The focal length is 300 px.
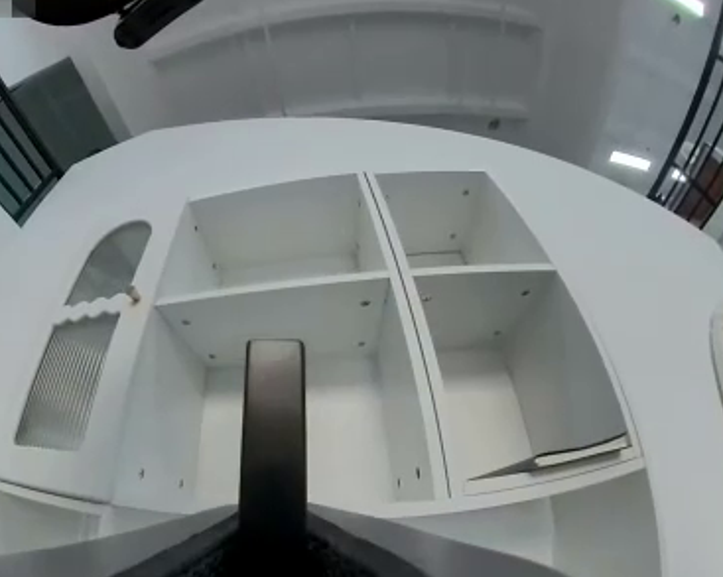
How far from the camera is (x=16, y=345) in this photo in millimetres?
606

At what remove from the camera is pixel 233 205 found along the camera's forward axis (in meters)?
0.660

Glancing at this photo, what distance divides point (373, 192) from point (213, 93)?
134.96 inches

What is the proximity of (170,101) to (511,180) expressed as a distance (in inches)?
138.58

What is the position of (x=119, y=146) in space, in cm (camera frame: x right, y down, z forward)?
(-191.9, -133.4, 194.5)

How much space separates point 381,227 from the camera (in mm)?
546

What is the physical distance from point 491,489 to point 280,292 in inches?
15.14

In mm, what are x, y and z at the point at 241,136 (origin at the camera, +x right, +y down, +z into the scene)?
(-652, -923, 1622)

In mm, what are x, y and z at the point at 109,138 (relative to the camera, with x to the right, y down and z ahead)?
(-2653, -1885, 2522)

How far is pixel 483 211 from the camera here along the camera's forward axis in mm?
737

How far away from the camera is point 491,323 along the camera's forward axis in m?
0.605

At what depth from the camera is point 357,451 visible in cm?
50.8

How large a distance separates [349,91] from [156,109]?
223.2 cm

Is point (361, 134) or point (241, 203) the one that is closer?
point (241, 203)

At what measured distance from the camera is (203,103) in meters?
2.928

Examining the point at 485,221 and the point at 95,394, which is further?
the point at 485,221

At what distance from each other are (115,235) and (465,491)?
81.7 cm

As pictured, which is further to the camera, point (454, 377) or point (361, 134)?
point (361, 134)

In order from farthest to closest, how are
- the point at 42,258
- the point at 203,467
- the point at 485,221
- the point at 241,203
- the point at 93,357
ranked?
the point at 42,258 → the point at 485,221 → the point at 241,203 → the point at 203,467 → the point at 93,357

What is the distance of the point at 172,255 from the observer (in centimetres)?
50.8

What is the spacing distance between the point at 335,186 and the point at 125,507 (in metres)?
0.715

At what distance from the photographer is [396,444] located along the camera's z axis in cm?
45.2

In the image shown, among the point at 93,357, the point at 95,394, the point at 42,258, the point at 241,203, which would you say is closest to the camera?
the point at 95,394
